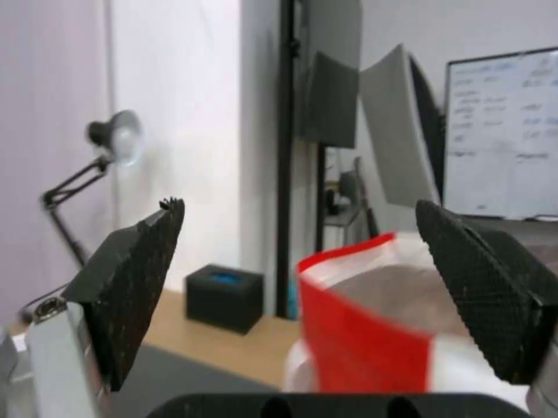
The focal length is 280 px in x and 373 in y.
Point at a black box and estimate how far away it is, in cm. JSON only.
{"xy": [224, 296], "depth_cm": 76.9}
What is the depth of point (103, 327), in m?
0.074
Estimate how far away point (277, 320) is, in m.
0.841
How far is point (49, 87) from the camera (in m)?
1.119
